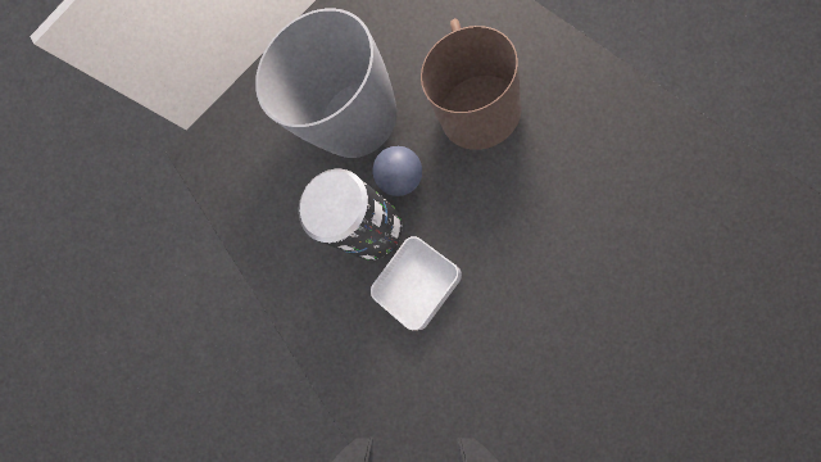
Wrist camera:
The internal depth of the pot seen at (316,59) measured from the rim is 113 millimetres.
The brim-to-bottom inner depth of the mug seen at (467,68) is 84 millimetres.
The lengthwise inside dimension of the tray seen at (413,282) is 81 millimetres.
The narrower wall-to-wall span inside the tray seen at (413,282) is 70 millimetres.
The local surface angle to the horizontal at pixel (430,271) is 0 degrees.
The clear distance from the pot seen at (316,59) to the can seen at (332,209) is 48 millimetres.
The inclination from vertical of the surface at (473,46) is 0 degrees.
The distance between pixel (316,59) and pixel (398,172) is 190 millimetres.
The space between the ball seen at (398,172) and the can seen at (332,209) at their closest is 6 millimetres.
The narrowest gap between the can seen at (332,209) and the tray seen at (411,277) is 11 millimetres.
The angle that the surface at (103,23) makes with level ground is 90 degrees.
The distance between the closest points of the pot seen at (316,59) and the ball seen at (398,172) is 23 millimetres.
